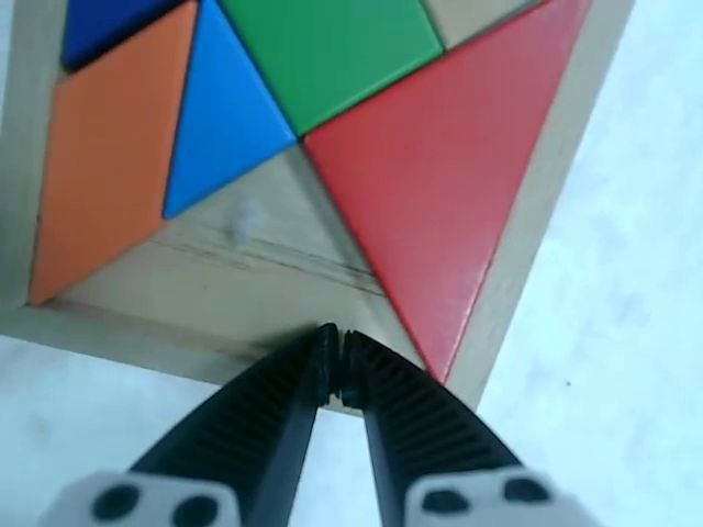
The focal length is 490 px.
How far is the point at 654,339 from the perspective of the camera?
15.3 cm

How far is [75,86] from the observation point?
4.77 inches

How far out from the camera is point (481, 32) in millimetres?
126

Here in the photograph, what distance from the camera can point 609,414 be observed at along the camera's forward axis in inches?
6.28

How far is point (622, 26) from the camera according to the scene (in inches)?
5.05

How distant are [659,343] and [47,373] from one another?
18.3 cm

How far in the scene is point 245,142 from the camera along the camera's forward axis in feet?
0.415

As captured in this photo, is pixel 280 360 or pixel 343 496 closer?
pixel 280 360

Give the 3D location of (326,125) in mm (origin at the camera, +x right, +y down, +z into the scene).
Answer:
(-9, -35, 126)

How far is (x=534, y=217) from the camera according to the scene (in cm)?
13.9

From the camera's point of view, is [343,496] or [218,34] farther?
[343,496]

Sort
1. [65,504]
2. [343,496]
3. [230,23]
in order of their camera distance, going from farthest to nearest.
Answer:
[343,496] > [230,23] > [65,504]

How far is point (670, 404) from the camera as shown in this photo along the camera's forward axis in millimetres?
159

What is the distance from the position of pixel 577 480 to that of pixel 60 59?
0.638ft

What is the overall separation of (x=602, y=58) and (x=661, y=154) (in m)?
0.032

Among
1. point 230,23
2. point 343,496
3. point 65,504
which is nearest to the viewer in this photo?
point 65,504

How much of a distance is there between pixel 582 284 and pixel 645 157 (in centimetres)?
3.9

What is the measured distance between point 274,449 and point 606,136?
0.117m

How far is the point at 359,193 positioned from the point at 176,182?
0.156ft

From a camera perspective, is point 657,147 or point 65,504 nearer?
point 65,504

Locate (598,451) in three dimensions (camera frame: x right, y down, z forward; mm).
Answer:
(78, 62, 163)

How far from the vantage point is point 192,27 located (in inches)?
4.68

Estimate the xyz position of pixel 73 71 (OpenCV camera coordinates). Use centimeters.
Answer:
(-7.1, -4.7, 12.3)
